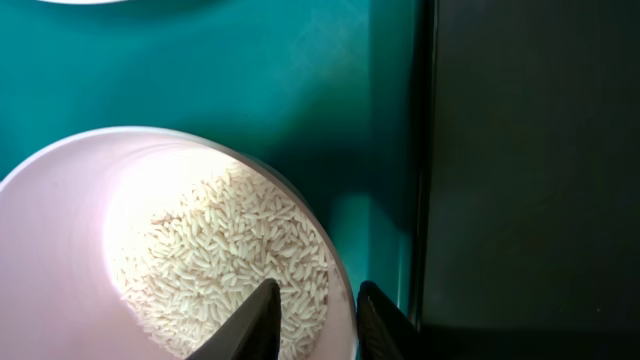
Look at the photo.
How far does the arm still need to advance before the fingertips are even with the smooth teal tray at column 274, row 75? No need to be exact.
Roughly 6cm ahead of the tips.

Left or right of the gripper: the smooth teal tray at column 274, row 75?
Left, judging by the image.

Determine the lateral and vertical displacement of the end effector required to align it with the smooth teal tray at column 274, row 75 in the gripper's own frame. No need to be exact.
Shift 2cm to the left and 6cm up.

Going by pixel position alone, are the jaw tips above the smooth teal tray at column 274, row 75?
No.

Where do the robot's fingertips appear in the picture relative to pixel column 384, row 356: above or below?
In the picture, the robot's fingertips are above pixel column 384, row 356.

